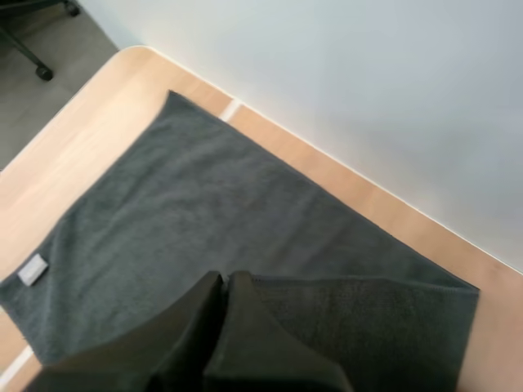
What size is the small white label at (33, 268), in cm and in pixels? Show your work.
True span ≈ 3.6 cm
Endpoints: (21, 281), (43, 259)
Span in pixels = sqrt((43 - 21)^2 + (281 - 259)^2) = 31 px
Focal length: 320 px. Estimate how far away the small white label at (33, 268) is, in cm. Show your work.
Distance = focal length * true span / span in pixels = 320 * 3.6 / 31 = 37.2 cm
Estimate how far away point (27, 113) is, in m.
1.466
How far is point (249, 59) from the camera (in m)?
0.286
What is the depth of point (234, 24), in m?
0.250
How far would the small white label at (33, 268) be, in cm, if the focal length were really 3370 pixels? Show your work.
Distance = focal length * true span / span in pixels = 3370 * 3.6 / 31 = 391.4 cm
